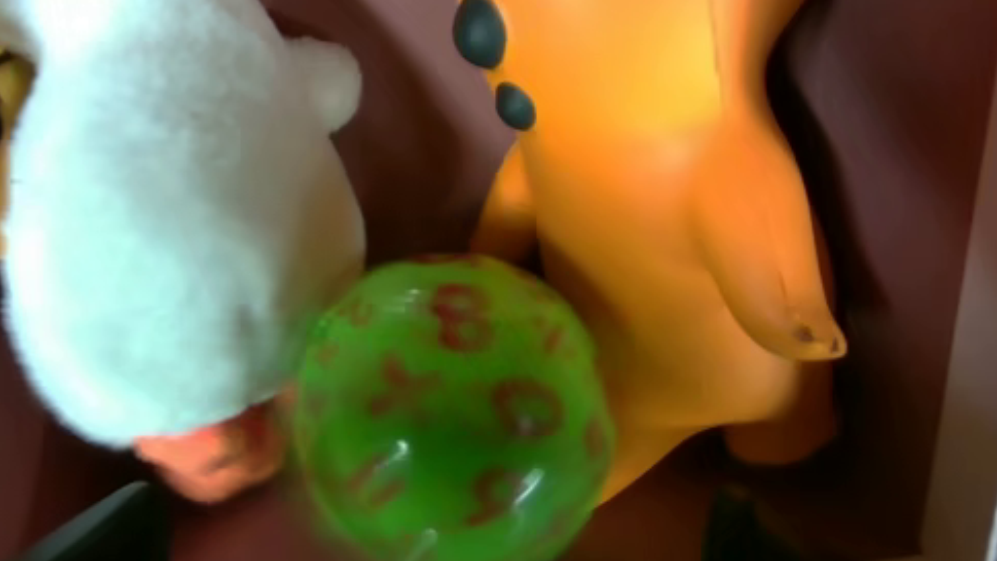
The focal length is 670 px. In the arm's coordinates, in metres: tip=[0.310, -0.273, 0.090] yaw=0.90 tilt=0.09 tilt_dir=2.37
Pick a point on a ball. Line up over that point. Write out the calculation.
Ball: pixel (453, 434)
Where the gripper would land: (432, 438)
Error right in the image: about 0.004 m
Error up in the image: about 0.000 m
Image right, in the arm's axes = (cos(yaw), sin(yaw)) = (cos(0.90), sin(0.90)) = (0.622, 0.783)
Image up, in the arm's axes = (-sin(yaw), cos(yaw)) = (-0.783, 0.622)
Move = error right * image right + error up * image up = 0.004 * (0.622, 0.783) + 0.000 * (-0.783, 0.622) = (0.002, 0.003) m
Target = tip + move = (0.310, -0.273) + (0.002, 0.003) = (0.312, -0.270) m
Length of the move = sqrt(0.002^2 + 0.003^2) = 0.004 m
Lined up to begin with (within 0.02 m)? 0.004 < 0.02, so yes
